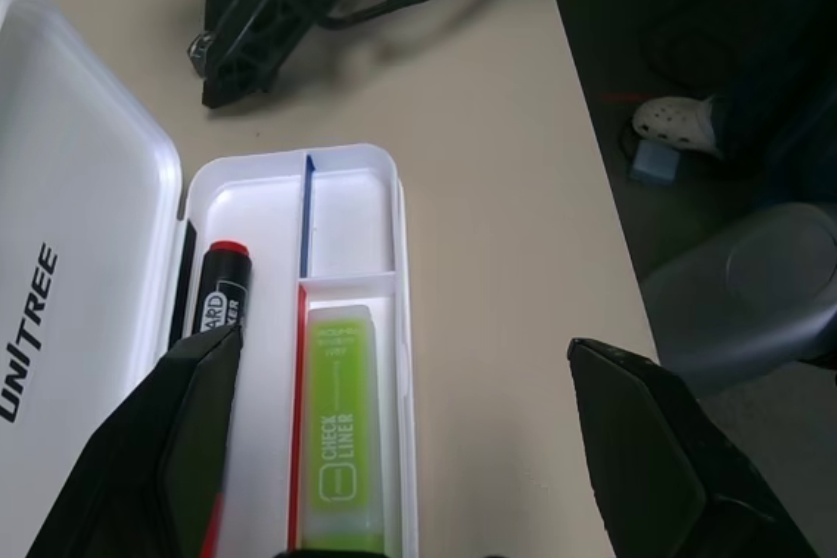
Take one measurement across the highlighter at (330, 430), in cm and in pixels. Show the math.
Real size ≈ 2.5 cm
Edge pixels: (301, 430), (379, 430)
Size in pixels = 379 - 301 = 78 px
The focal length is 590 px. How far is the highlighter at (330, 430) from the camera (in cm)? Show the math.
Depth = focal length * real size / size in pixels = 590 * 2.5 / 78 = 18.9 cm
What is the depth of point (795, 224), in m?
0.33
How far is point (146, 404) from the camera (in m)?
0.09
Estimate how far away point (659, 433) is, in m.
0.09
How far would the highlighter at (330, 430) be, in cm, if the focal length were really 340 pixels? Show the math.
Depth = focal length * real size / size in pixels = 340 * 2.5 / 78 = 10.9 cm
